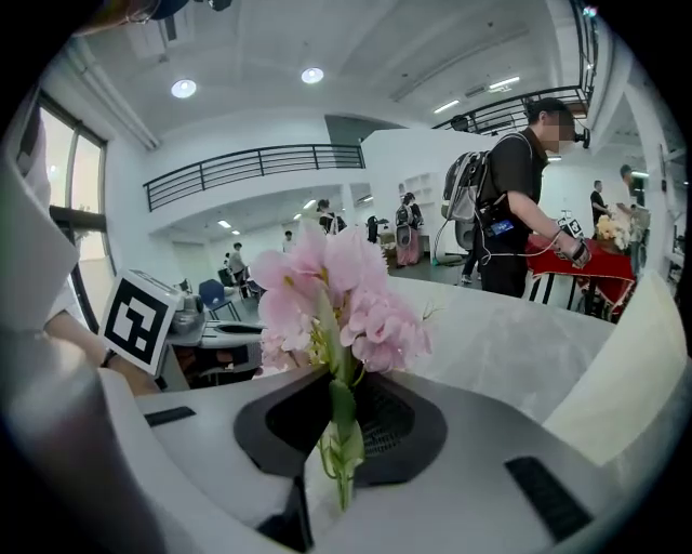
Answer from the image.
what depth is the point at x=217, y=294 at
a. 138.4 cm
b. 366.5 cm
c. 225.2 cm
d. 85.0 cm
c.
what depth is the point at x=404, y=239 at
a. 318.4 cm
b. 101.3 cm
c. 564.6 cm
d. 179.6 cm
a.
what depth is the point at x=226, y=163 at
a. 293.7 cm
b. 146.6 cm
a.
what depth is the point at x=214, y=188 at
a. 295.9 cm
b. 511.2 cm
a.
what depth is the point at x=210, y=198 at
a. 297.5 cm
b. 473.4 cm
a.
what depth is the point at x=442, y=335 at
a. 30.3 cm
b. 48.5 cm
a.
